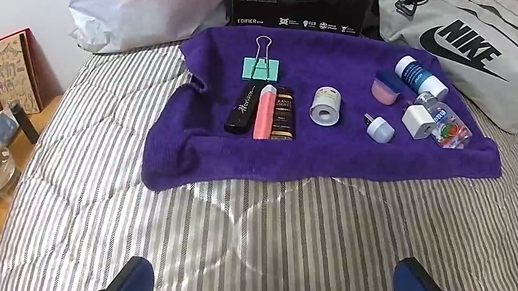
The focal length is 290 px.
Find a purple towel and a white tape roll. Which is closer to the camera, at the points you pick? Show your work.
Purple towel: at (188, 144), depth ~ 22.5 cm
White tape roll: at (326, 104), depth ~ 27.6 cm
Compare the depths: 22.5 < 27.6
Closer: purple towel
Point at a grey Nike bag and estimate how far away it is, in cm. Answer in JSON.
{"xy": [496, 42], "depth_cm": 28.4}
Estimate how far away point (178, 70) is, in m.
0.342
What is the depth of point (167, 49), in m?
0.372
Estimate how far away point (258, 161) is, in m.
0.241
